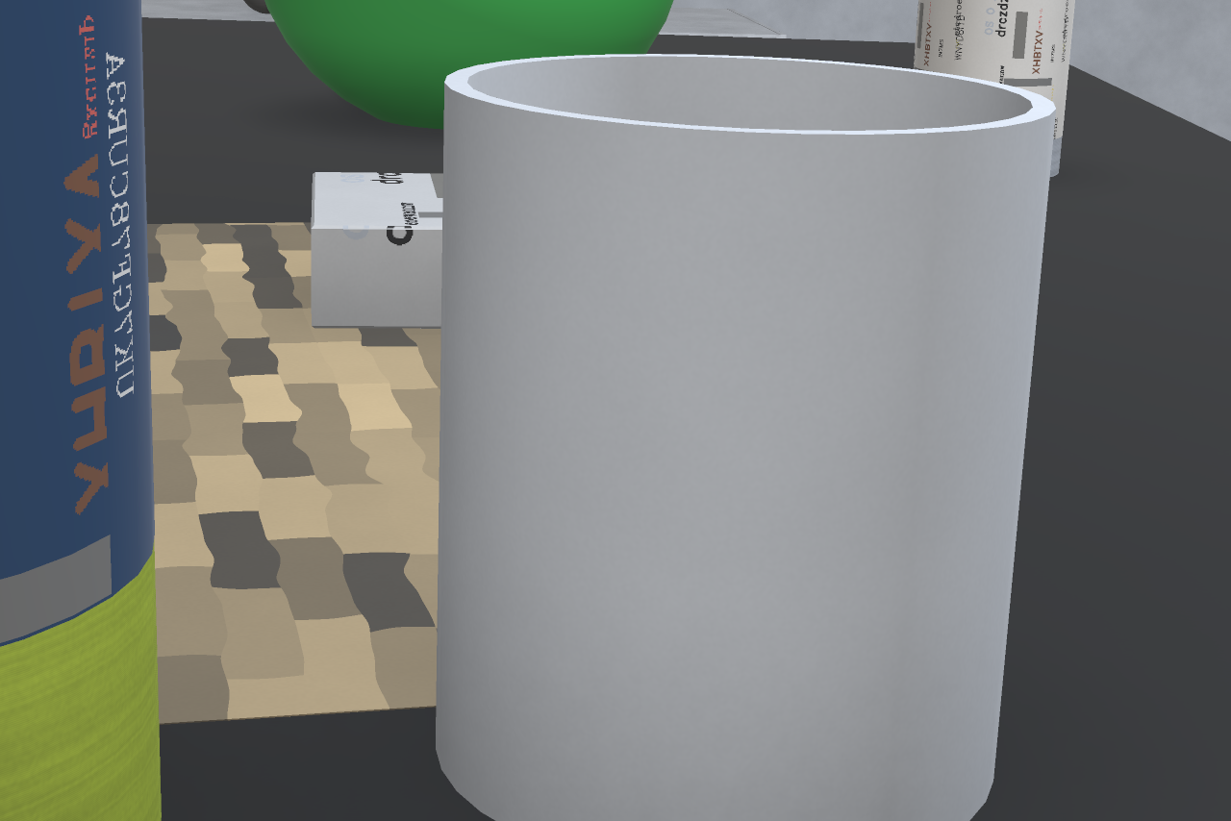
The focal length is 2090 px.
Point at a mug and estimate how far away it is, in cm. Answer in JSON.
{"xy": [731, 435], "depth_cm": 25.2}
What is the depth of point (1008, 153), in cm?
25.7
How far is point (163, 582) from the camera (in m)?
0.363
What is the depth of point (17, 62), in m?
0.218
